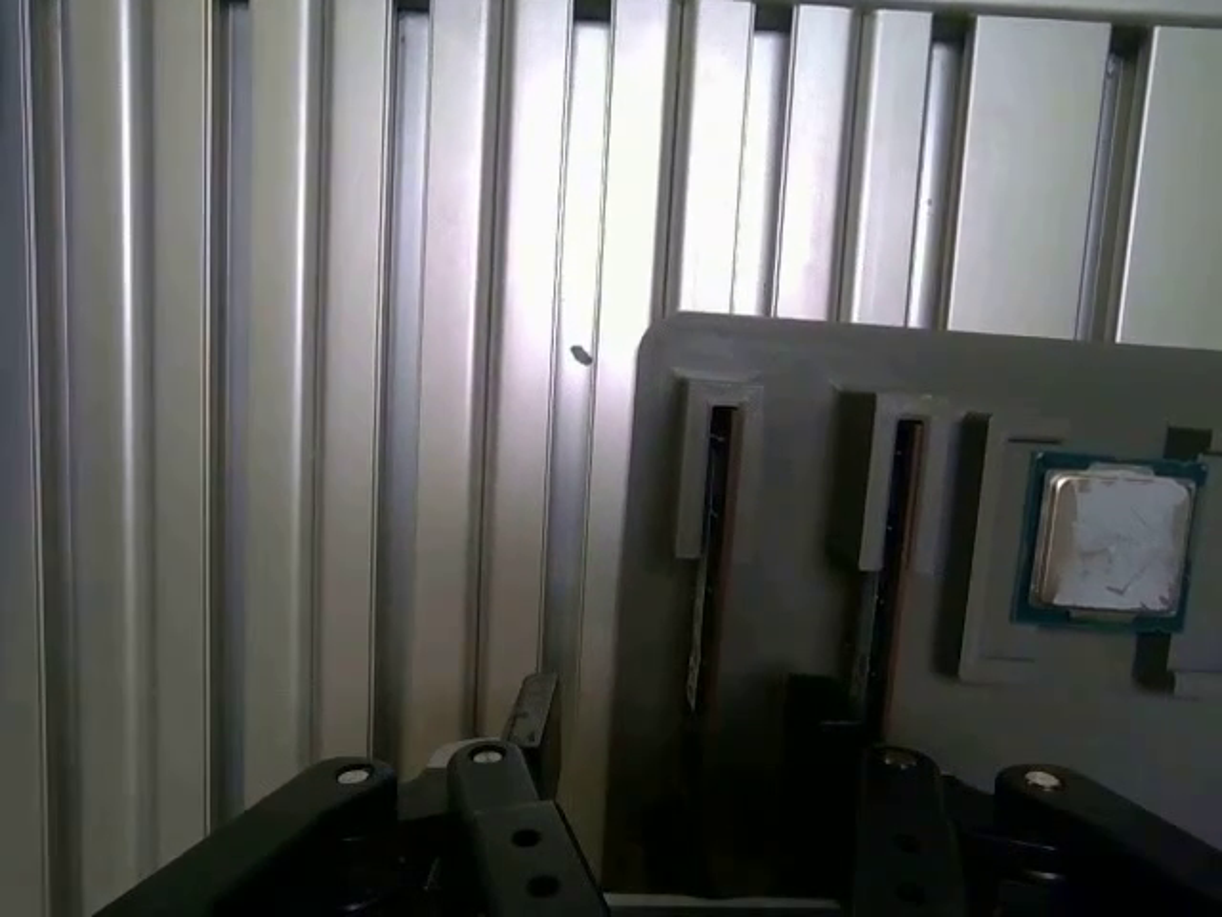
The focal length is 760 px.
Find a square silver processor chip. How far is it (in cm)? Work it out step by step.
Pixel: (1114, 520)
Endpoints: (1103, 614), (1122, 466)
Span in pixels = √((1122 - 1103)² + (614 - 466)²) = 149 px
Physical span ≈ 3.1 cm
Depth = focal length · physical span / span in pixels = 760 · 3.1 / 149 = 15.8 cm
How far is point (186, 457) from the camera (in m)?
0.172
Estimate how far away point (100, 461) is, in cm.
17.2
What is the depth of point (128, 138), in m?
0.165
